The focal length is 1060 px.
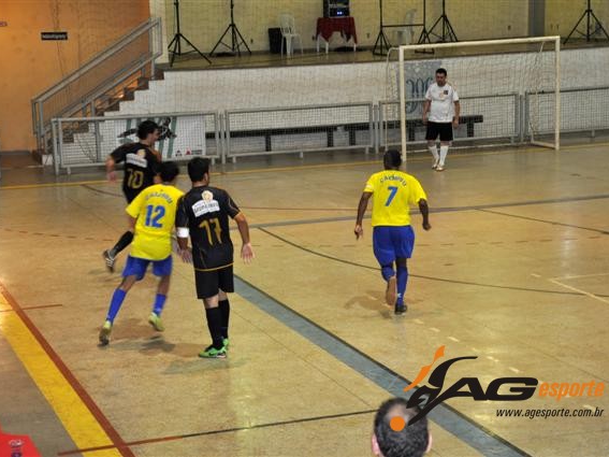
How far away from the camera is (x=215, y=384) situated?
29.5ft

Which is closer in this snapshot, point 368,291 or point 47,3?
point 368,291

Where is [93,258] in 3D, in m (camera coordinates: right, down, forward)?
(-2.81, 0.40, 14.06)

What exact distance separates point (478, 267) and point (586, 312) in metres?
2.27

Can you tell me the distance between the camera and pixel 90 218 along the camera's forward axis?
56.1ft

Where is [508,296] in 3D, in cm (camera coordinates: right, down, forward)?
(222, 74, 1150)

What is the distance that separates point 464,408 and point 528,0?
1080 inches

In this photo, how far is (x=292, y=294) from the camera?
11.9 m

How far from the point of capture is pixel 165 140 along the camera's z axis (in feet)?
77.2

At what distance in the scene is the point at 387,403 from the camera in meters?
3.80

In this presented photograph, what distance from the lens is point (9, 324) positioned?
1097 centimetres

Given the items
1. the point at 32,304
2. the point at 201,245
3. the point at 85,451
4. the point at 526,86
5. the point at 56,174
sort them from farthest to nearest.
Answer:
the point at 526,86 > the point at 56,174 > the point at 32,304 > the point at 201,245 > the point at 85,451

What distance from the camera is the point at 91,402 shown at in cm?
855

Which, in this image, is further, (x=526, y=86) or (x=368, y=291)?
(x=526, y=86)

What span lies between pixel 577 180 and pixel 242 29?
1424cm

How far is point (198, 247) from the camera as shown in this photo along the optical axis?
31.1 feet

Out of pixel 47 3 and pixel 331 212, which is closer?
pixel 331 212

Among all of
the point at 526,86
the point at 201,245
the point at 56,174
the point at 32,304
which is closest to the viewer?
the point at 201,245

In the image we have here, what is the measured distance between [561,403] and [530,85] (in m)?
20.1

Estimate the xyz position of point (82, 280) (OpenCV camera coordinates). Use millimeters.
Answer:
(-2713, 629, 12871)

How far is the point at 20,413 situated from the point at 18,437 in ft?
3.01

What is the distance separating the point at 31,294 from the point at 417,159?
13.1m

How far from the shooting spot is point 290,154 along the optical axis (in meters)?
25.5
